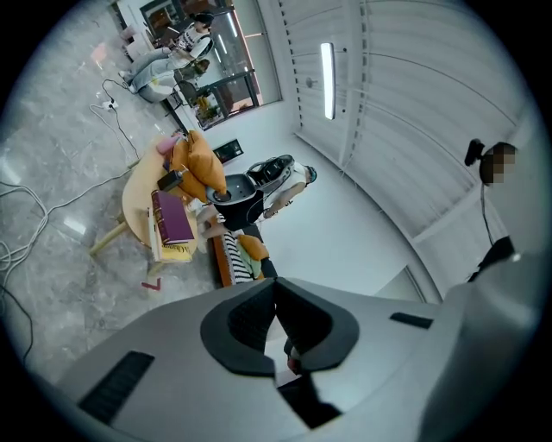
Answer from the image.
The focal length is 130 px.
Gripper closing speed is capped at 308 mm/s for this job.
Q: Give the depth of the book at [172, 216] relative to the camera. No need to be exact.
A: 0.5m.
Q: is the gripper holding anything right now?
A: Nothing, the jaws look empty.
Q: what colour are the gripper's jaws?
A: The gripper's jaws are black.
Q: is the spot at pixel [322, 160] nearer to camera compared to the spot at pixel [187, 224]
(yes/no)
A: No.
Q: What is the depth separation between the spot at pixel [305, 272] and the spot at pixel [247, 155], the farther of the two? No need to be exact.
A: 1.6m.
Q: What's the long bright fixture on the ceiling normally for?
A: It's a light, used to illuminate the room.
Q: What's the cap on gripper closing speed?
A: The gripper closing speed is capped at 308 mm/s.
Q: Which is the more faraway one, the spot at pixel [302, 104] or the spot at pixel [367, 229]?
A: The spot at pixel [302, 104].
